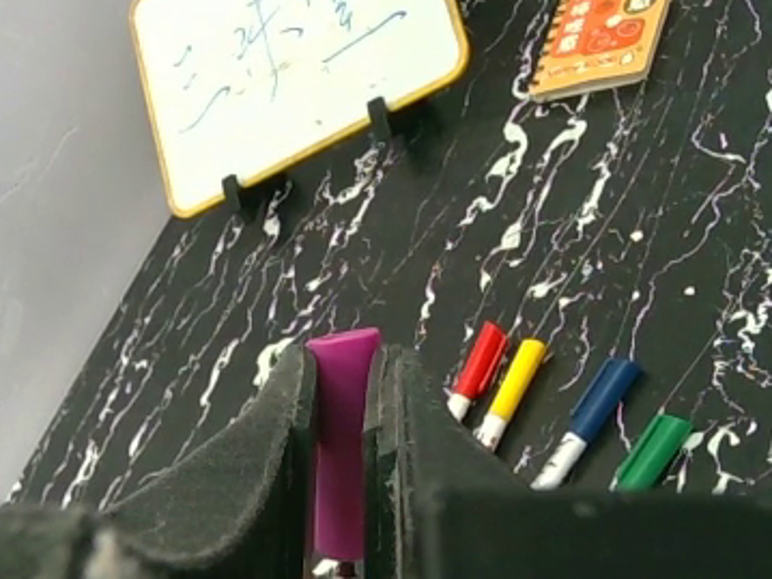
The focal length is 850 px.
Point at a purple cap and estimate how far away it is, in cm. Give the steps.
Position in the image: (342, 356)
Endpoints: (344, 334), (344, 560)
Apparent size = 560 - 334 = 226 px
Physical size ~ 4.1 cm
Distance = focal length * physical size / apparent size = 850 * 4.1 / 226 = 15.4 cm
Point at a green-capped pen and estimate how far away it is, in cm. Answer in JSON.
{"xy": [667, 431], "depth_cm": 34.0}
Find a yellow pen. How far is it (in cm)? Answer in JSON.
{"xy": [530, 356], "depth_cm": 40.8}
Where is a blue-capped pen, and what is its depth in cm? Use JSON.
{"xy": [620, 373], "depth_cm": 37.0}
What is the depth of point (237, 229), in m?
0.695
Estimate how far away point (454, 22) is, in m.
0.569
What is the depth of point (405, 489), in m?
0.083
